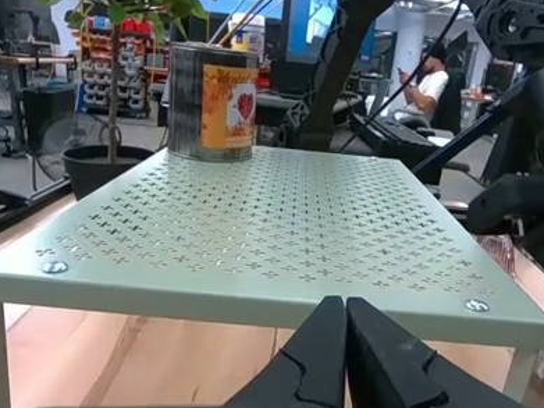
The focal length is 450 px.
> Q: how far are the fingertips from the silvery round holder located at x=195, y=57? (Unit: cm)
31.4 cm.
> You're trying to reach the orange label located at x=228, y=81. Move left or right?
Left.
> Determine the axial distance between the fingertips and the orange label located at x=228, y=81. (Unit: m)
0.294 m.
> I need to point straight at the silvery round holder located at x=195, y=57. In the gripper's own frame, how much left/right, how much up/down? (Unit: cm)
10.0 cm left and 6.7 cm up.
